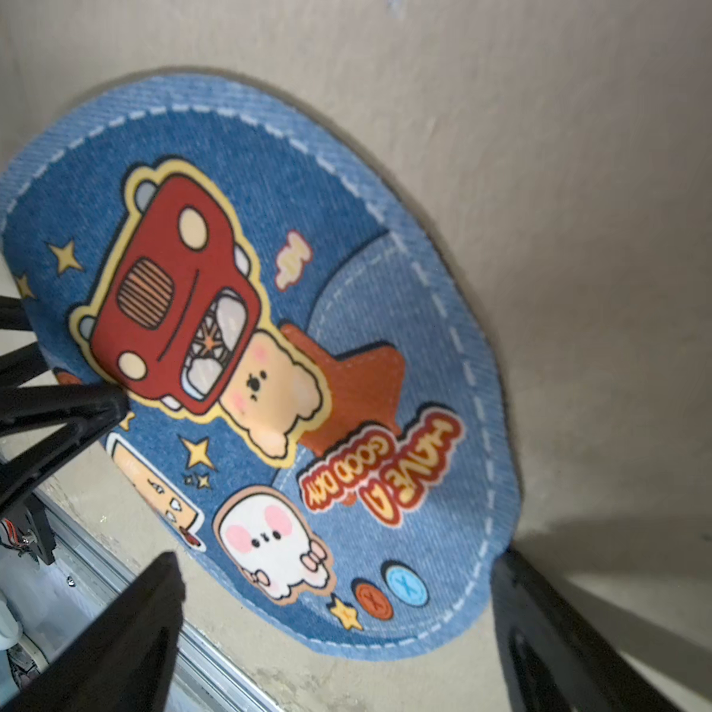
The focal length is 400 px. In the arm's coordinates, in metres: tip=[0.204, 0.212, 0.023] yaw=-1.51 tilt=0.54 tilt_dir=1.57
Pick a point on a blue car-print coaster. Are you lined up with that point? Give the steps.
Blue car-print coaster: pixel (232, 277)
Spot straight below the gripper: (371, 532)
Error right in the picture ≈ -0.038 m
Error up in the picture ≈ 0.060 m
Picture right, in the arm's axes = (cos(yaw), sin(yaw)) = (cos(-1.51), sin(-1.51)) = (0.061, -0.998)
Picture up, in the arm's axes = (-sin(yaw), cos(yaw)) = (0.998, 0.061)
Move = error right × picture right + error up × picture up = -0.038 × (0.061, -0.998) + 0.060 × (0.998, 0.061) = (0.058, 0.042) m
New position = tip + move = (0.204, 0.212) + (0.058, 0.042) = (0.262, 0.254) m
Length of the move = √(0.058² + 0.042²) = 0.072 m
Lined up (within 0.02 m)? 0.072 ≥ 0.02, so no
